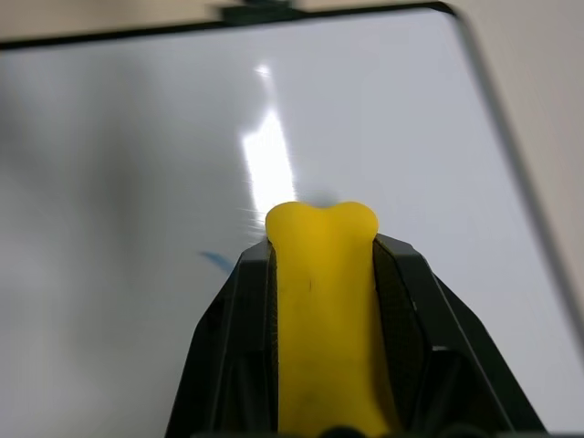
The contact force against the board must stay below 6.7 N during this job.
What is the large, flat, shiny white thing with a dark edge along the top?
Apparently a whiteboard
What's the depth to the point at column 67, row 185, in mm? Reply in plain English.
112 millimetres or so.
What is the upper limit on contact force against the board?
The contact force must stay below 6.7 N.
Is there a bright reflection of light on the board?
Yes, a bright white reflection shows on the board.
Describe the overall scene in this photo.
A glossy, pale board fills most of the view, with a beige surface visible beyond its edges. A yellow piece flanked by black parts reaches up from the bottom of the frame, and a small blue mark is on the board just to its left. The background is somewhat blurry.
